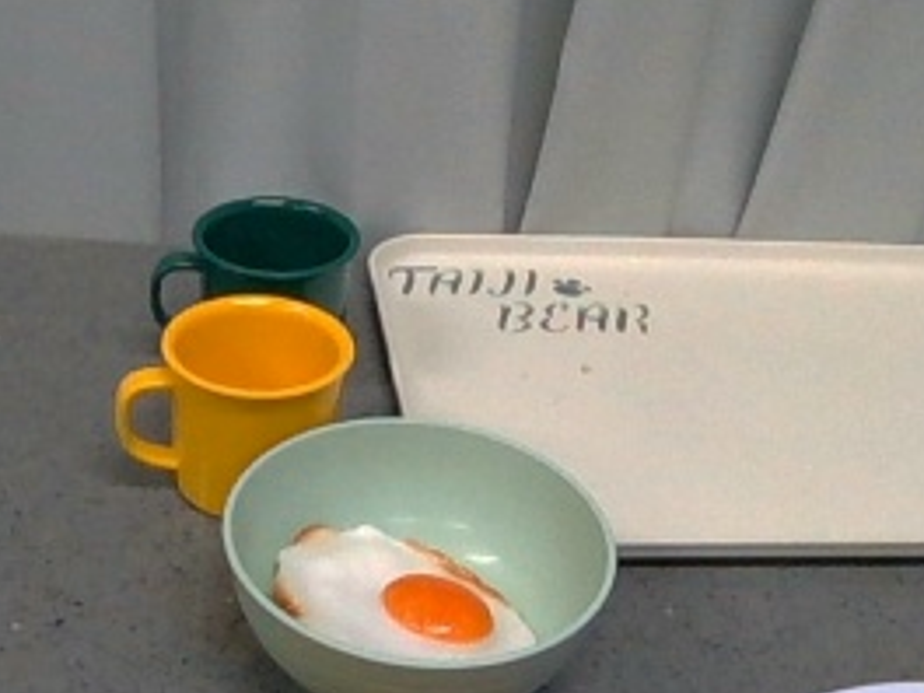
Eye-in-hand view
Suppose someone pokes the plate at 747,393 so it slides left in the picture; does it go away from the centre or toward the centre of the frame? toward the centre
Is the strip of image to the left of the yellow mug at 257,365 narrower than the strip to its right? yes
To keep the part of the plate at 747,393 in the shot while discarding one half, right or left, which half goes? left
